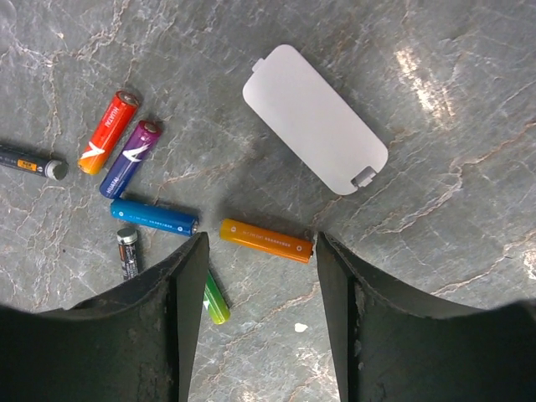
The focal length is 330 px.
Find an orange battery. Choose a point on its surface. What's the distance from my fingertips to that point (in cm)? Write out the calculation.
Where the fingertips would meet: pixel (261, 241), depth: about 14.9 cm
Orange battery: pixel (270, 242), depth: about 15.2 cm
Ahead = object depth - fingertip depth = 15.2 - 14.9 = 0.3 cm
Right of the fingertips: about 0.4 cm
Down from the fingertips: about 0.1 cm
Total distance = sqrt(ahead^2 + right^2 + down^2) = sqrt(0.3^2 + 0.4^2 + 0.1^2) = 0.5 cm
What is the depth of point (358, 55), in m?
0.119
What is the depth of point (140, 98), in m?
0.143
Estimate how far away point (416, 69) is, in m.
0.117
